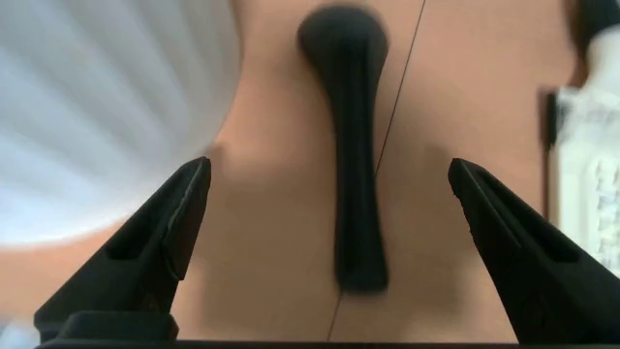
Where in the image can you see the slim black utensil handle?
[354, 165]

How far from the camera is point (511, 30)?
0.594 feet

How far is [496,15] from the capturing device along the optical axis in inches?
7.25

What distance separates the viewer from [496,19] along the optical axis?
0.601 ft
